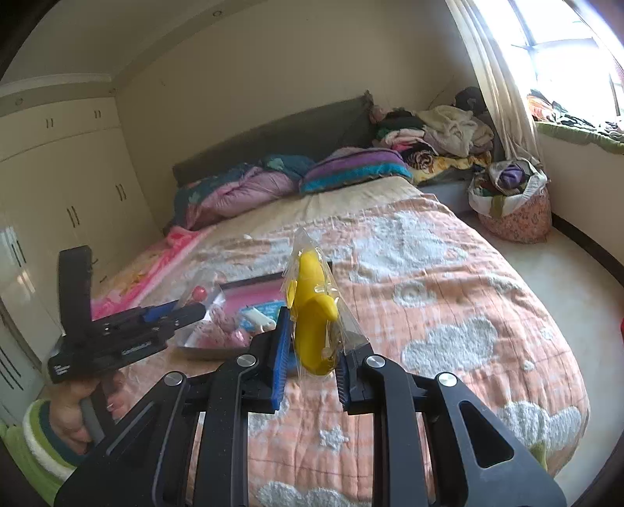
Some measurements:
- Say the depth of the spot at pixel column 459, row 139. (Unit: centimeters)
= 125.1
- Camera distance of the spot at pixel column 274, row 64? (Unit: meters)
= 1.824
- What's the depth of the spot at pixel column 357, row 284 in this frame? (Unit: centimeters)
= 46.6
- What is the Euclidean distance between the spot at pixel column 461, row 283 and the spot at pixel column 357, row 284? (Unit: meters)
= 0.204
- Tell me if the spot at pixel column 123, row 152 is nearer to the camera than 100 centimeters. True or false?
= false
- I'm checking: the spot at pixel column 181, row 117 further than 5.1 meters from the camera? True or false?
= false
